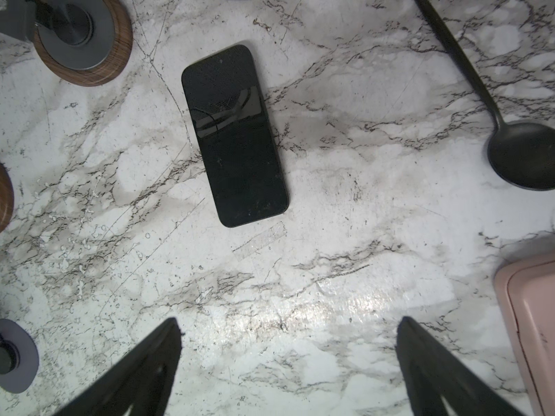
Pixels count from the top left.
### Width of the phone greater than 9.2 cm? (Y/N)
N

